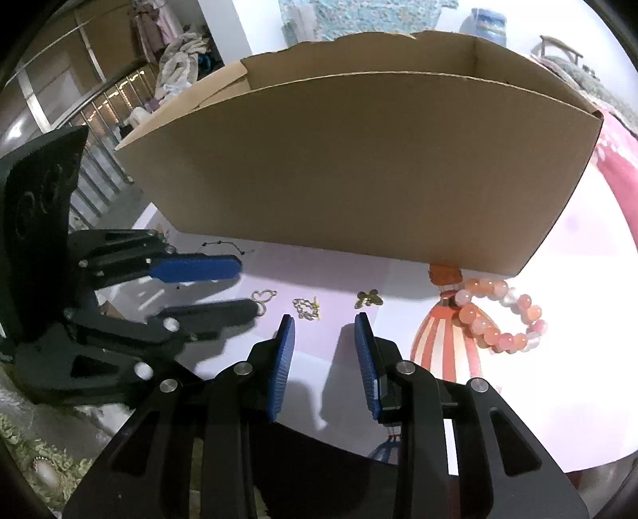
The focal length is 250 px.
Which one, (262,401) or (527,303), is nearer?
(262,401)

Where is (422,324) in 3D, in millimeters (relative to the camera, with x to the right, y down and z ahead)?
(48, 32, 114)

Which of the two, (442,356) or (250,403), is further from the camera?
(442,356)

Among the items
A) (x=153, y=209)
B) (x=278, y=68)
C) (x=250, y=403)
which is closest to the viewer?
(x=250, y=403)

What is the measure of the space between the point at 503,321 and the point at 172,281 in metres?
0.181

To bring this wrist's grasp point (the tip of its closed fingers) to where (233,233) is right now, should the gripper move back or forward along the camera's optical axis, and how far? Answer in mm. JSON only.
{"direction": "forward", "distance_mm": 44}

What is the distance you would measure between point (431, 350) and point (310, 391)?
6.2 cm

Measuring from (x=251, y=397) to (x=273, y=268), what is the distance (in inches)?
3.77

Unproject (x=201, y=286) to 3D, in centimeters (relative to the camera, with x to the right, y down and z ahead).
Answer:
(-9.0, 1.8, 16.1)

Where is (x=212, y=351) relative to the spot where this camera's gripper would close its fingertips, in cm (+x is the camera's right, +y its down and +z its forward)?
(-6.9, 1.7, 0.0)

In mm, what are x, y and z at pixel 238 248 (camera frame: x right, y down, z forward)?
(-65, -10, 173)

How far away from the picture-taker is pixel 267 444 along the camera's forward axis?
9.5cm

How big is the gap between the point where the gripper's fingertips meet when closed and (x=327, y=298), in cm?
1.7

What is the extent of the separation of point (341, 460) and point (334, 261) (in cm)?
11.1

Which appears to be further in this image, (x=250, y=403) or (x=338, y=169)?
(x=338, y=169)

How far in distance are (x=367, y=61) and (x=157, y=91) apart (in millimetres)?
1994

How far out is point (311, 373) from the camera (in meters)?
0.113

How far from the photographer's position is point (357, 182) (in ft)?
0.325

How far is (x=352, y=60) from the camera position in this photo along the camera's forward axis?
189 millimetres

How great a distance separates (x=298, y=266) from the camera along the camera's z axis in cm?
15.2

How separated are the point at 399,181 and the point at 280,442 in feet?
0.430

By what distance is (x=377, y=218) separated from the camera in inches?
4.55

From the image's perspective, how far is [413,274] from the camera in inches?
5.16

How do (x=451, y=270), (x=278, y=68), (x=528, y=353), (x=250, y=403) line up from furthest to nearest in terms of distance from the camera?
(x=278, y=68) > (x=451, y=270) > (x=528, y=353) > (x=250, y=403)

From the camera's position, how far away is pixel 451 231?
10.5 centimetres

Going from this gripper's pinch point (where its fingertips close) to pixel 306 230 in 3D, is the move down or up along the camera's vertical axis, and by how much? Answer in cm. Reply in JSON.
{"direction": "up", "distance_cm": 5.5}

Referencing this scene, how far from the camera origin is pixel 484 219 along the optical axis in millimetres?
91
